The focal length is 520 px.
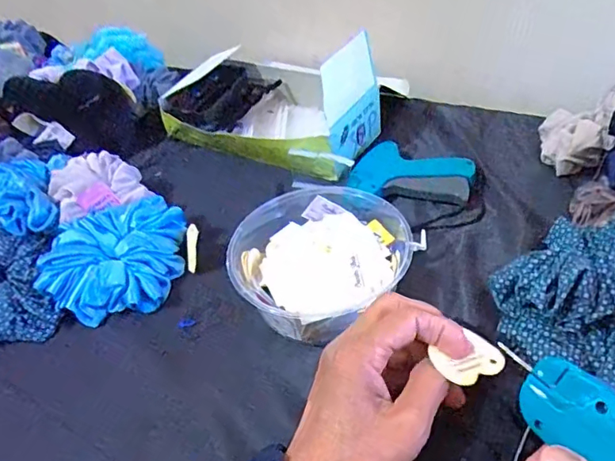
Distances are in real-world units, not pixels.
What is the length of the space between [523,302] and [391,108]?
0.362 meters

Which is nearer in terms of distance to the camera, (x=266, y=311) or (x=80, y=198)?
(x=266, y=311)

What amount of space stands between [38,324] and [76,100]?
287 mm

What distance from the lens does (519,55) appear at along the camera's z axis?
0.676 m

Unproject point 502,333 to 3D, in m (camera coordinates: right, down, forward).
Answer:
(0.141, 0.075, 0.368)

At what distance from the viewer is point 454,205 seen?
1.642ft

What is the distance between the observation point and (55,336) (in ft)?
1.494

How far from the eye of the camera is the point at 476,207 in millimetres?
504

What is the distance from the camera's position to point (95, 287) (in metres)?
0.451

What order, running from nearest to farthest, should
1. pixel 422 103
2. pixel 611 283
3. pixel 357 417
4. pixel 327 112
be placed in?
pixel 357 417
pixel 611 283
pixel 327 112
pixel 422 103

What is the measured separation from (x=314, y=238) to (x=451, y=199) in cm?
15.3

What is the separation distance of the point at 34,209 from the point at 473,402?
41.6 cm

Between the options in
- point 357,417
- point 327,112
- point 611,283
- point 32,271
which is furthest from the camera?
point 327,112

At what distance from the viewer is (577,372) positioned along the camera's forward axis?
25.0 centimetres

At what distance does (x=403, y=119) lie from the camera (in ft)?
2.116

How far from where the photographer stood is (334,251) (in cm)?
42.3

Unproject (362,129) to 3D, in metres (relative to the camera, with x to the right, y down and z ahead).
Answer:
(0.062, -0.113, 0.576)

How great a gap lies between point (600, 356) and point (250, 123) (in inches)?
17.15

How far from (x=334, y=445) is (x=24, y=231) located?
36.8 centimetres

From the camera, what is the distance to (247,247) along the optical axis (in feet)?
1.431

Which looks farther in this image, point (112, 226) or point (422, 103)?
point (422, 103)

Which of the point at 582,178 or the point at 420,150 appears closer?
the point at 582,178

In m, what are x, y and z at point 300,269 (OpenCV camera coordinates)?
(-0.005, 0.032, 0.419)
